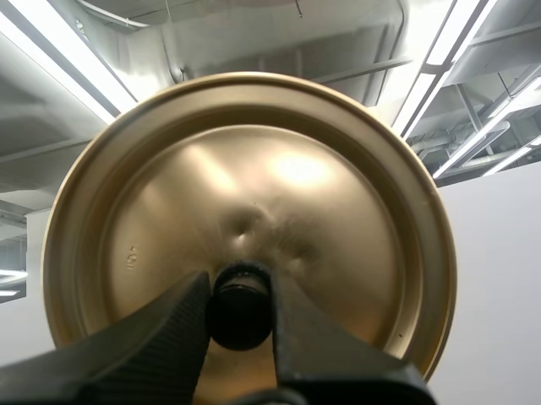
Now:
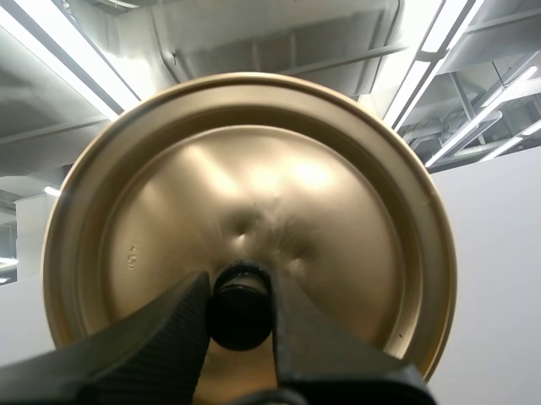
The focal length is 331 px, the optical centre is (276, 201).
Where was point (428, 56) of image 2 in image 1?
[433, 68]
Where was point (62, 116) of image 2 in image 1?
[73, 131]
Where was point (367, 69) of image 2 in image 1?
[373, 82]
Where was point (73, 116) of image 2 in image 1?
[84, 131]
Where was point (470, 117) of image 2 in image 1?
[477, 128]
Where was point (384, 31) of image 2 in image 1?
[389, 45]
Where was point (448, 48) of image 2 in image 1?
[453, 60]
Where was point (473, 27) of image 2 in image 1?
[478, 39]
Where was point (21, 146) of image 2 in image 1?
[33, 161]
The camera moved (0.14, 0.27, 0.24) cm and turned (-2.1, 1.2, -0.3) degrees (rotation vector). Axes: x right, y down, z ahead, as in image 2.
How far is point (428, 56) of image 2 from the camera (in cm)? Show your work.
Match in image 1: (433, 68)
Lens distortion: small
Corrected for the turn = (433, 68) rotated by (2.1, -1.2, 0.3) degrees = (428, 56)
Shift in x = 428 - 428 = 0 px, too small to triangulate
Estimated depth: about 210.7 cm
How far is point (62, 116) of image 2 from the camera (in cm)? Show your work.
Match in image 1: (73, 131)
Lens distortion: small
Corrected for the turn = (73, 131) rotated by (2.1, -1.2, 0.3) degrees = (62, 116)
Shift in x = 62 - 62 = 0 px, too small to triangulate
Estimated depth: about 213.3 cm
